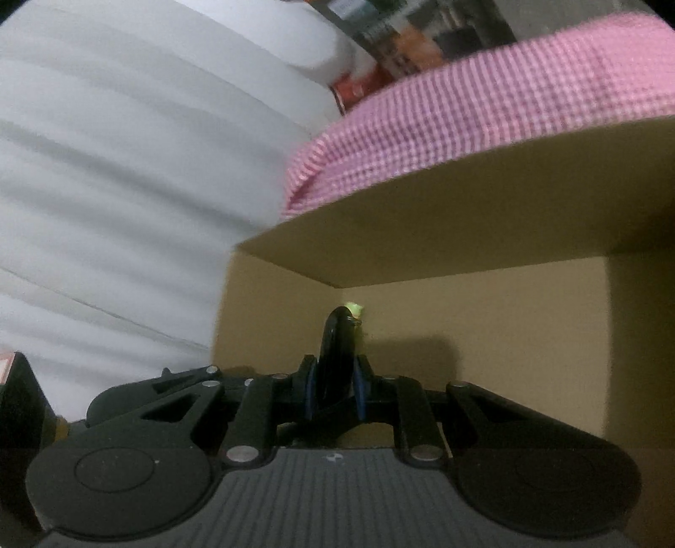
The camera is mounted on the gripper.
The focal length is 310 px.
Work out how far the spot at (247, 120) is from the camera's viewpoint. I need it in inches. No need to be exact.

43 in

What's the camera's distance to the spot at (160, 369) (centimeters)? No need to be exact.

94 cm

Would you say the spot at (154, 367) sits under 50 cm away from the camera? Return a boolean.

False

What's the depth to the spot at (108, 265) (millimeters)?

825 mm

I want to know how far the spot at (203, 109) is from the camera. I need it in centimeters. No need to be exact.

96 cm

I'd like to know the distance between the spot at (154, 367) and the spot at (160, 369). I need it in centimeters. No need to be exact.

2 cm

